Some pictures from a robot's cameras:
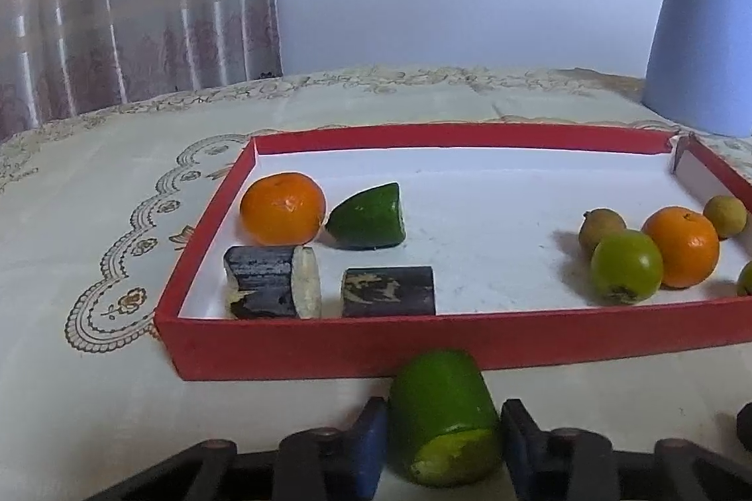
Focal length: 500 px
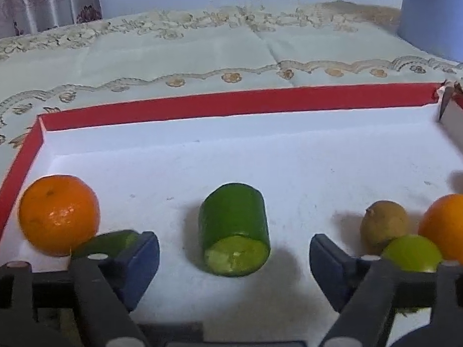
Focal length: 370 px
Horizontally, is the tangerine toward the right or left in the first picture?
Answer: right
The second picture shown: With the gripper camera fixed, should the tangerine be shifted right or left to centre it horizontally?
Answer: right
